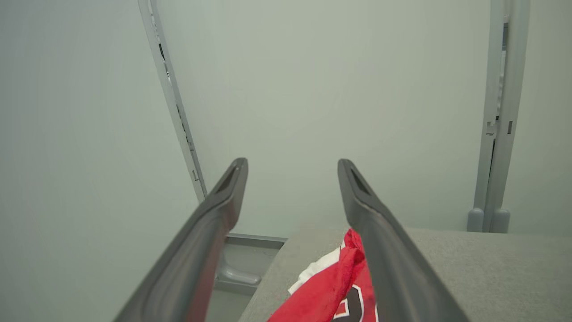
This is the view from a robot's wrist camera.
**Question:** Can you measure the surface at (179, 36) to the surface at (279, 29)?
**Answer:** roughly 387 mm

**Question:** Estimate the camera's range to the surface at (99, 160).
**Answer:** roughly 533 mm

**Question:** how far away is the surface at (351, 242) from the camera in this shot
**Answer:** roughly 309 mm

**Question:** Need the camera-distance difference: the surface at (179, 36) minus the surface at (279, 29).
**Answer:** roughly 120 mm

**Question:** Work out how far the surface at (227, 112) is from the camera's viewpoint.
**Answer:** roughly 807 mm

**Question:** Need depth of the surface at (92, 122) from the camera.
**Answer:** roughly 534 mm

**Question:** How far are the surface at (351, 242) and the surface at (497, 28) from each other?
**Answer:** roughly 614 mm

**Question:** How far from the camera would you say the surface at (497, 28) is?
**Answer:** roughly 489 mm

